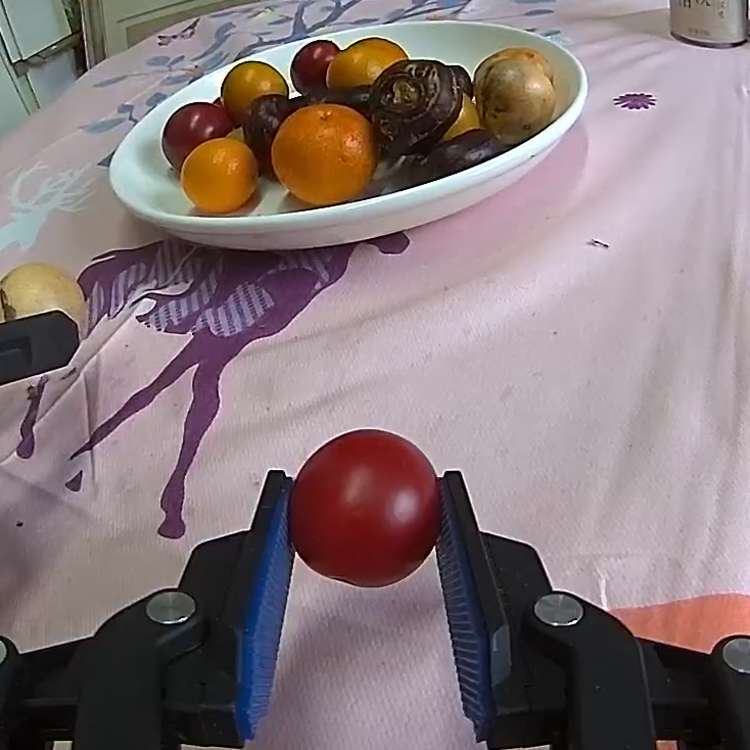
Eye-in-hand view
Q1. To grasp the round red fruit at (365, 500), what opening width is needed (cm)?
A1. 2.7 centimetres

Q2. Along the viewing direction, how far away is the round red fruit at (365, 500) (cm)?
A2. 10.6 centimetres

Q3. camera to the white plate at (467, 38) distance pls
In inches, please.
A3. 14.6 inches

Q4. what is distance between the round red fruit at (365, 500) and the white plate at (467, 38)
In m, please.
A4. 0.350 metres

